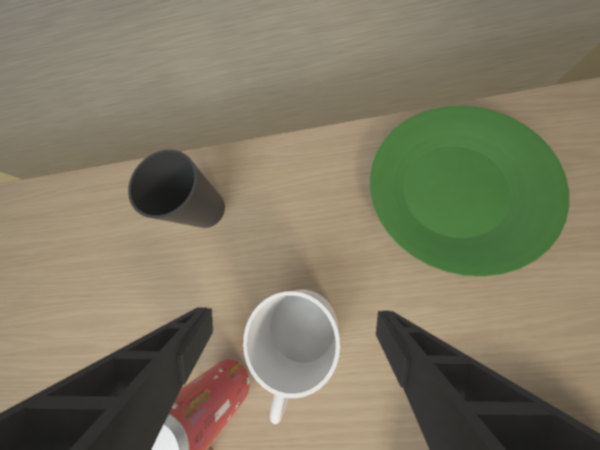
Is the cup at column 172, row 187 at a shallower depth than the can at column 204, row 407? no
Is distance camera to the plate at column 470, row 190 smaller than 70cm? yes
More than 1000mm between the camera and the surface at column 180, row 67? no
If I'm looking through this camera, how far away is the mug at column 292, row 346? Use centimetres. The camera is 29cm from the mug at column 292, row 346.
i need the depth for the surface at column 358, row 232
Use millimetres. 314mm or so.
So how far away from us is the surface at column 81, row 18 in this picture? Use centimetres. About 38cm from the camera.
